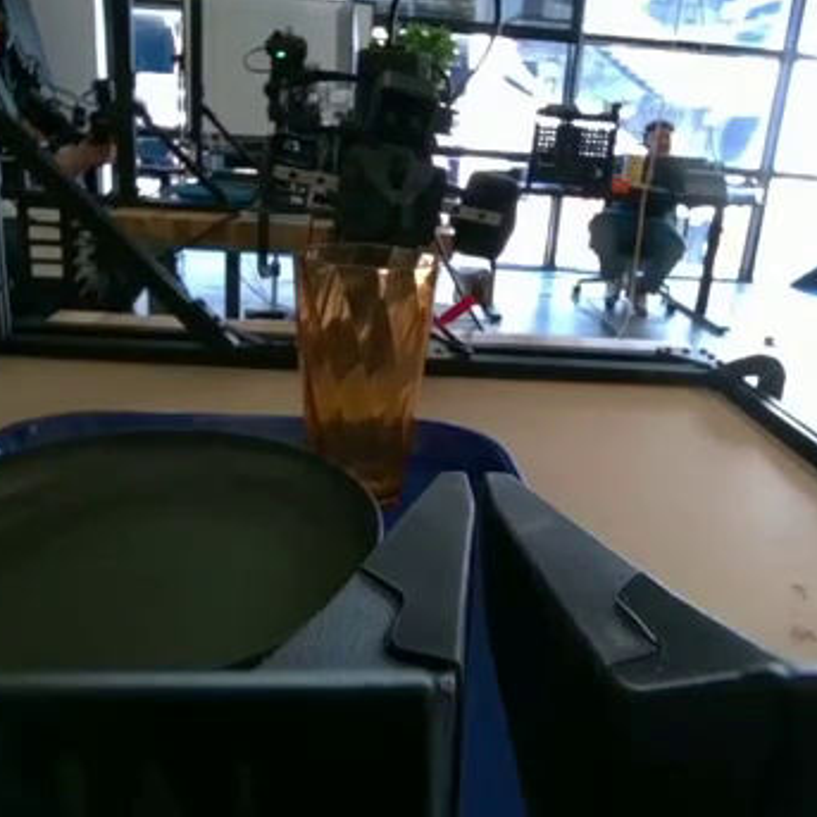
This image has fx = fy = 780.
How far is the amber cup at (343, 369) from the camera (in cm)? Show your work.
True span: about 7.3 cm
Endpoints: (302, 365), (420, 379)
Span in pixels = sqrt((420 - 302)^2 + (379 - 365)^2) = 119 px
Distance = focal length * true span / span in pixels = 780 * 7.3 / 119 = 47.8 cm
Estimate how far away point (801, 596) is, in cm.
43.9
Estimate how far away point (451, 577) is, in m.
0.074
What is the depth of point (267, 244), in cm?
169.7
